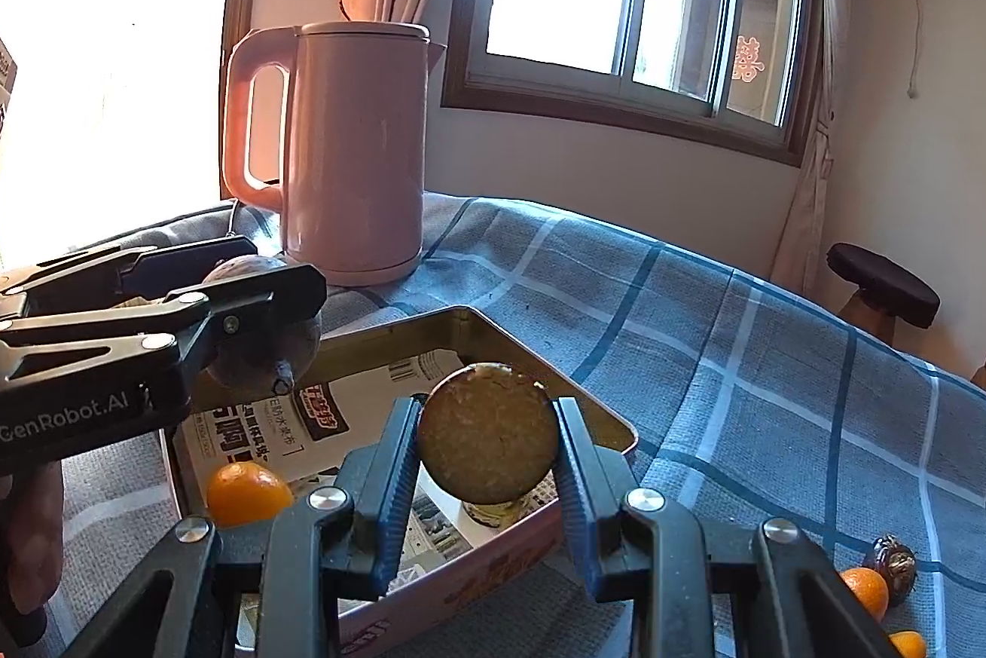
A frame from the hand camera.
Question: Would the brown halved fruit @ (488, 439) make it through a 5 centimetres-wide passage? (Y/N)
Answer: Y

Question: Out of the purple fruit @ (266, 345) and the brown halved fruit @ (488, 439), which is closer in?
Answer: Closer: the brown halved fruit

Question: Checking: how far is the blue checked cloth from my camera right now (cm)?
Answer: It's 31.7 centimetres away.

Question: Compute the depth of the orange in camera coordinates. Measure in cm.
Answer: Somewhere near 16.2 centimetres.

